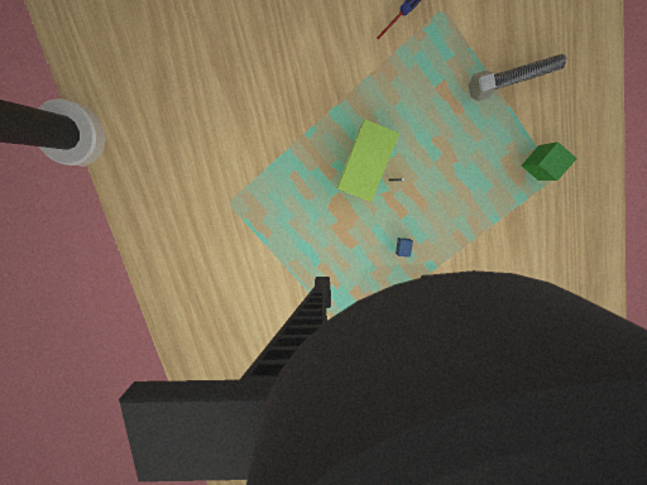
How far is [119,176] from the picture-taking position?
0.442m

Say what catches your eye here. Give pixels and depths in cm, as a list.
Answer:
- screwdriver [403,10]: 38.4 cm
- block [367,159]: 37.8 cm
- bolt [489,81]: 38.3 cm

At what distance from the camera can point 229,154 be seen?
17.10 inches

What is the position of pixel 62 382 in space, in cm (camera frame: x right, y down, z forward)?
(-128.5, 68.8, 141.9)

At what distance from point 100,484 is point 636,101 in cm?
309.5

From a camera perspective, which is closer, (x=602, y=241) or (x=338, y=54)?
(x=338, y=54)

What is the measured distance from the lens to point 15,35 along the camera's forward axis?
110.6 centimetres

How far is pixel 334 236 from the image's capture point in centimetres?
45.9

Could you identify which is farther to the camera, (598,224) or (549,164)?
(598,224)

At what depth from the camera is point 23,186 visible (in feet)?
4.014

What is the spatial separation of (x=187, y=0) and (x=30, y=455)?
227.2cm

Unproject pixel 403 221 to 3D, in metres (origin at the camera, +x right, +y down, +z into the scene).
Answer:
(0.126, -0.033, 0.454)

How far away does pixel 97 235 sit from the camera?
1.266 m

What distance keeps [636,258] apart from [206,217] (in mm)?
1776

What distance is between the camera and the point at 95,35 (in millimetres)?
402

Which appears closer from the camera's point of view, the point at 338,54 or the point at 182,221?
the point at 338,54

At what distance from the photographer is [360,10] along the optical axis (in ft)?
1.294

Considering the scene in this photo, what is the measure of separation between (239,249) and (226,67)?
0.872 ft
